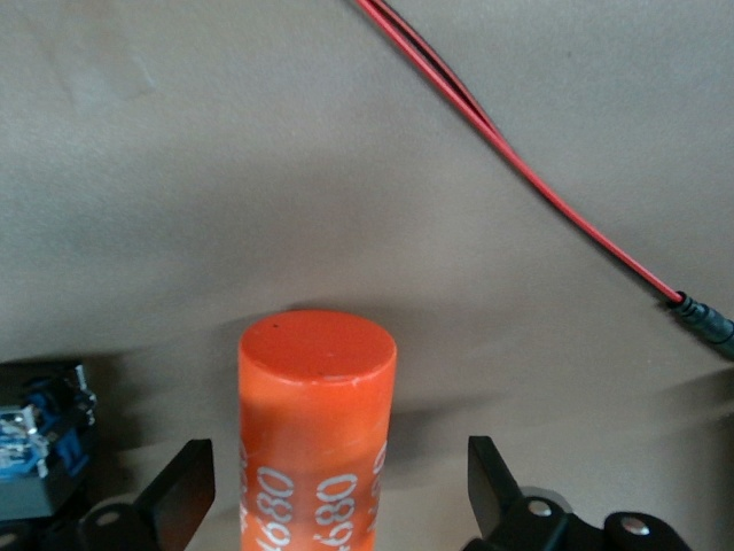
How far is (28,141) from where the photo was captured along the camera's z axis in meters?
0.13

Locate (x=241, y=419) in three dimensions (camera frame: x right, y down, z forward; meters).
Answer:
(-0.037, 0.040, 0.127)

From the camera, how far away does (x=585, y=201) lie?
14.5cm

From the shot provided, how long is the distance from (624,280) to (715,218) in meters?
0.04

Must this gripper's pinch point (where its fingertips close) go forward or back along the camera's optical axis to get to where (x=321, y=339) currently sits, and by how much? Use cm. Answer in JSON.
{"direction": "back", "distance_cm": 3.4}

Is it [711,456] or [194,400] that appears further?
[711,456]

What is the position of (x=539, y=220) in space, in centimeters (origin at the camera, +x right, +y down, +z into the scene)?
(5.6, -2.0, 14.6)

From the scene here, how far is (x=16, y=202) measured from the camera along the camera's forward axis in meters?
0.13

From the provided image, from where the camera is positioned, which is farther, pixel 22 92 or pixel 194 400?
pixel 194 400

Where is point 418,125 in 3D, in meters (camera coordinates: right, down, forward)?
(0.014, -0.047, 0.134)

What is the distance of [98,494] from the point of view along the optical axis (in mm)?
170

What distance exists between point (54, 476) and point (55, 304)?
54 millimetres

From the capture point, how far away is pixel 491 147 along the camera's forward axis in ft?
0.45

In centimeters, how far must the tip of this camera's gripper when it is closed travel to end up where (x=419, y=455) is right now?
3.2

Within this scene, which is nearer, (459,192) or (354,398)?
(354,398)

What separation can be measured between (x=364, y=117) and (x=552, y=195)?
0.06 m

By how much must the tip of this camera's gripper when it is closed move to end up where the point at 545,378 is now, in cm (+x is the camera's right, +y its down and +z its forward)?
(7.6, -2.5, 0.3)

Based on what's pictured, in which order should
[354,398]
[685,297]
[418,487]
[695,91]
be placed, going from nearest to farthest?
[354,398] → [695,91] → [685,297] → [418,487]

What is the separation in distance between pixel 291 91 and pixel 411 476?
0.15m

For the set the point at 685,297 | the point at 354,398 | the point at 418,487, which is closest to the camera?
the point at 354,398

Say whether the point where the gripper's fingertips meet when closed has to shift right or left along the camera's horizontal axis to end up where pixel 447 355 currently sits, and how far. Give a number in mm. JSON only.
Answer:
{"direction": "right", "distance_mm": 38}

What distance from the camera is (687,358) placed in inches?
6.64

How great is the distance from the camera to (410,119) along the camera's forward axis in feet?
0.44

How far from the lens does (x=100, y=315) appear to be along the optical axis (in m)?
0.15

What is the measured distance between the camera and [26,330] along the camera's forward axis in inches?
5.77

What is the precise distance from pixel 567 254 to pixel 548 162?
3.2cm

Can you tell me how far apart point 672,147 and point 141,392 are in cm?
19.7
